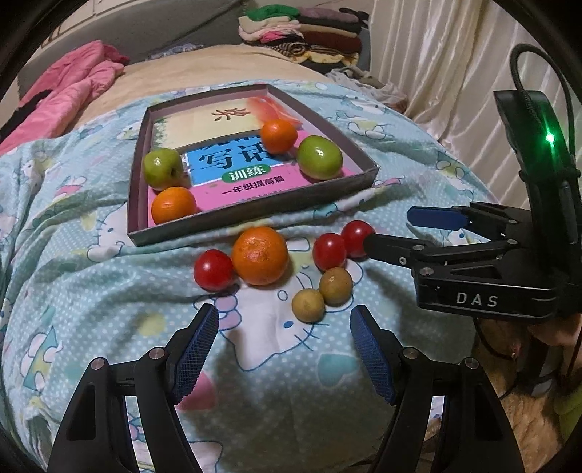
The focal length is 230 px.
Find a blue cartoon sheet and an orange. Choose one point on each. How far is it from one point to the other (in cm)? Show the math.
Blue cartoon sheet: at (283, 396), depth ≈ 11.6 cm
Orange: at (259, 257), depth ≈ 14.4 cm
Offset in the image plane ≈ 8.7 cm
Depth offset = 14.4 − 11.6 = 2.8 cm
Straight-line distance = √(offset in the image plane² + depth offset²) = √(8.7² + 2.8²) = 9.1 cm
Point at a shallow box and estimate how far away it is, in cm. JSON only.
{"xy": [213, 128], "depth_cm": 25.1}
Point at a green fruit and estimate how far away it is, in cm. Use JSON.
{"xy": [320, 160], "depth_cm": 19.0}
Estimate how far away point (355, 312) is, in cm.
10.7
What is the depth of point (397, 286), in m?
0.169
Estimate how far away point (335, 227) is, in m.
0.193
